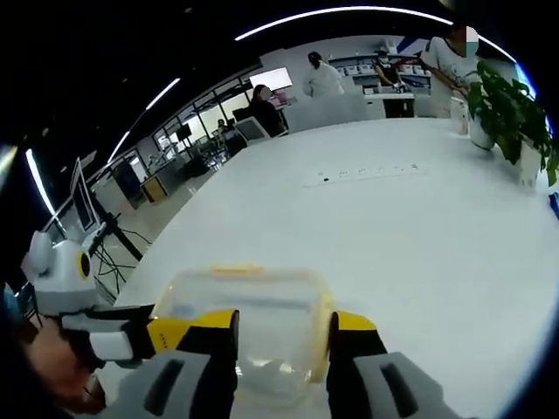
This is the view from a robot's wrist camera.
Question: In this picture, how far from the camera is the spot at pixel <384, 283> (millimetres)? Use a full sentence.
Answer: Looking through the camera, the spot at pixel <384, 283> is about 171 mm away.

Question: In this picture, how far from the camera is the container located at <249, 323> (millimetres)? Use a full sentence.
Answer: Looking through the camera, the container located at <249, 323> is about 169 mm away.

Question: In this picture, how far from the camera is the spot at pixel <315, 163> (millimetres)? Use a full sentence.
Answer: Looking through the camera, the spot at pixel <315, 163> is about 473 mm away.

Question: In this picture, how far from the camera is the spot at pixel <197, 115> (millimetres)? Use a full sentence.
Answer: Looking through the camera, the spot at pixel <197, 115> is about 4572 mm away.

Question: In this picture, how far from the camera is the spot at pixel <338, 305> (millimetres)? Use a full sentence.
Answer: Looking through the camera, the spot at pixel <338, 305> is about 173 mm away.

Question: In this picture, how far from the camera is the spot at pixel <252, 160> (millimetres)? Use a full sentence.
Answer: Looking through the camera, the spot at pixel <252, 160> is about 724 mm away.

